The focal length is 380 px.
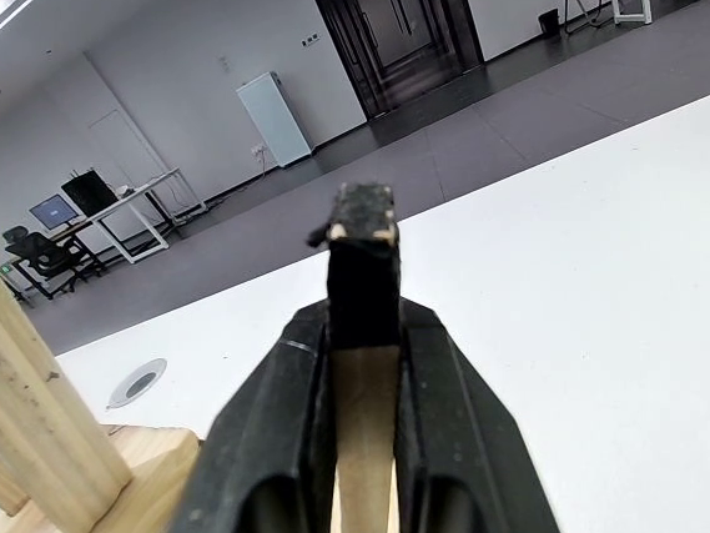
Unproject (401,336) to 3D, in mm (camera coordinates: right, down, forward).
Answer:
(9, 14, 74)

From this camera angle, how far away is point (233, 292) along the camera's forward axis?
1.459 feet

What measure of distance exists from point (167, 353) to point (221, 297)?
8.5 centimetres

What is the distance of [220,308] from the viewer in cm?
42.3

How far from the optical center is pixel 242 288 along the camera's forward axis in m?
0.440

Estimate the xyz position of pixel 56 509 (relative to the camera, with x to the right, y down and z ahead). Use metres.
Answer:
(-0.134, 0.109, 0.168)

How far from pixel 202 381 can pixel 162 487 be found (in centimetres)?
12.8

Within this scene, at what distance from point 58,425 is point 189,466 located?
0.219 ft

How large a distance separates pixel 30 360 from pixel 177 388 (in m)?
0.178

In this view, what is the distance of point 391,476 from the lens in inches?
3.17

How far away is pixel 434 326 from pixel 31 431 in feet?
0.591

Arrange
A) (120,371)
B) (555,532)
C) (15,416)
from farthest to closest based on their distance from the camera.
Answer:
(120,371), (15,416), (555,532)

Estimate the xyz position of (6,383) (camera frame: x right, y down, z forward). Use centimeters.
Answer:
(-13.7, 4.6, 15.1)

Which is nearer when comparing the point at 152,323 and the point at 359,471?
the point at 359,471

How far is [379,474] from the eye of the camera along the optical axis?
0.081 metres

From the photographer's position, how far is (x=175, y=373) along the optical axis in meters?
0.348

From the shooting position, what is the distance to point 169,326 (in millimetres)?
451

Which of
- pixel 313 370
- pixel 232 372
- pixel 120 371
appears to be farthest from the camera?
pixel 120 371

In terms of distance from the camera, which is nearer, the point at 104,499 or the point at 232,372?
the point at 104,499

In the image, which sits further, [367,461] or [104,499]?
[104,499]

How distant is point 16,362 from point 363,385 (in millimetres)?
161

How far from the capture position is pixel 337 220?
0.229 ft

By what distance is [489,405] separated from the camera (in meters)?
0.061
